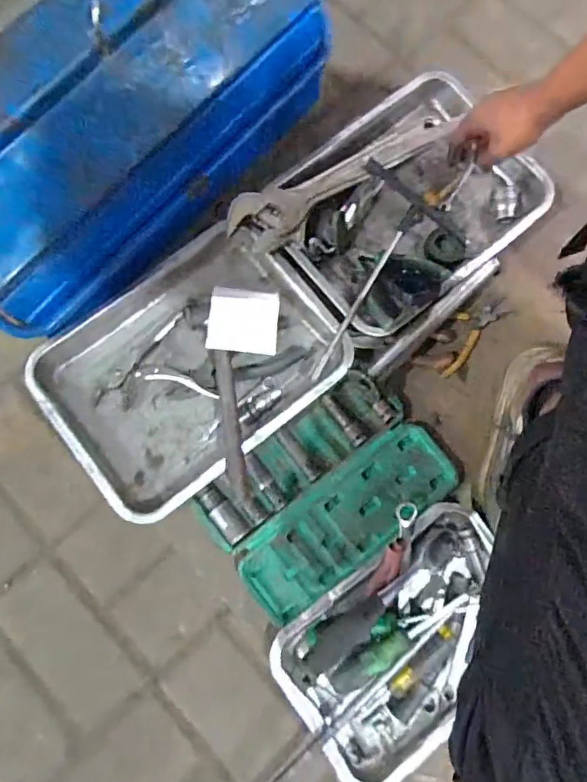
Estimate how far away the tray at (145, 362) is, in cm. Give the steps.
Opposite edges: (71, 454), (305, 284)
Real size ≈ 38.0 cm
Apparent size = √((305 - 71)² + (454 - 284)²) = 289 px
Focal length ≈ 510 px
Depth = focal length × real size / apparent size = 510 × 38.0 / 289 = 67.1 cm
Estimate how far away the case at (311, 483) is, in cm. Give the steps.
Opposite edges: (241, 577), (427, 428)
Real size ≈ 30.1 cm
Apparent size = √((427 - 241)² + (577 - 428)²) = 238 px
Depth = focal length × real size / apparent size = 510 × 30.1 / 238 = 64.5 cm
